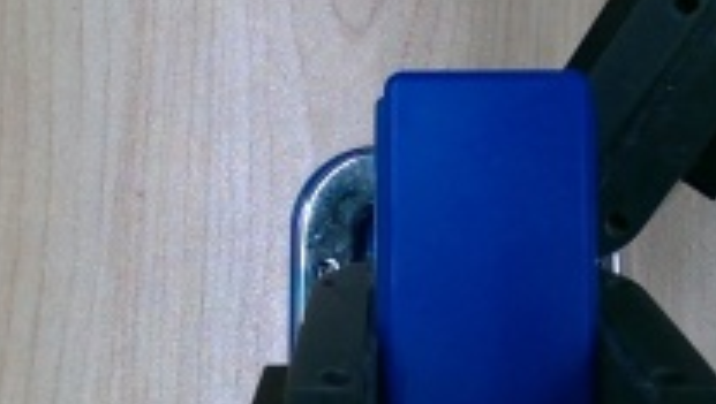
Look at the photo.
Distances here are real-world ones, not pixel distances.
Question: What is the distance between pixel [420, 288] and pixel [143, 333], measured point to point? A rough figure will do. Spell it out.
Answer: Three inches

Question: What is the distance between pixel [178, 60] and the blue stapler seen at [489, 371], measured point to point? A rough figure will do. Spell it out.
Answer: Four inches

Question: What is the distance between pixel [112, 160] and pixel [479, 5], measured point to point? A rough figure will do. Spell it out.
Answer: Three inches

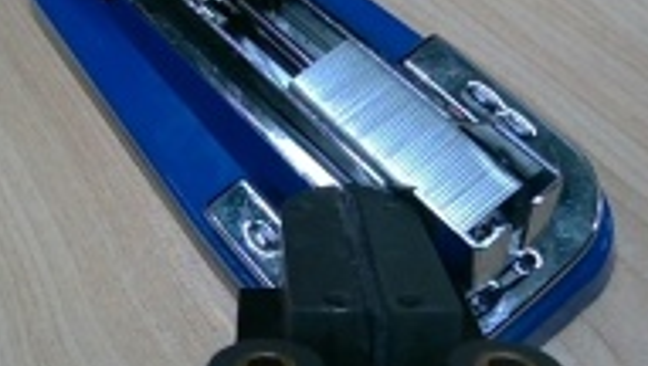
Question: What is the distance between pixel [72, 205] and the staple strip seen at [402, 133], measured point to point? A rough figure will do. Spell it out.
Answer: Three inches

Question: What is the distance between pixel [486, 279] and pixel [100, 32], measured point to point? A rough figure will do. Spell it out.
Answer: Four inches

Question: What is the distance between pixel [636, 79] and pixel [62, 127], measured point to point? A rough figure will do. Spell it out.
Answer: Five inches

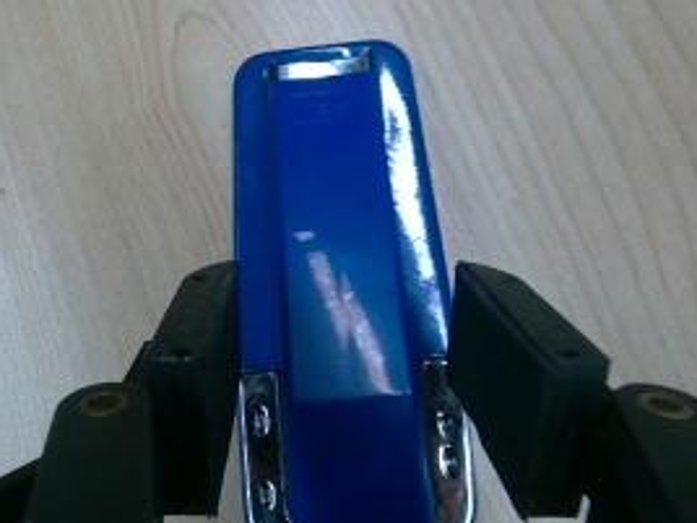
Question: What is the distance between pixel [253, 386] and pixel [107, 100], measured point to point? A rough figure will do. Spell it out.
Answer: Four inches

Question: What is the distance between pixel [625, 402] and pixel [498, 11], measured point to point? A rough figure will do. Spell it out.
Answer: Five inches

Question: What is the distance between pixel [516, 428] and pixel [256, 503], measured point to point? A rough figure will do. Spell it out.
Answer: Three inches

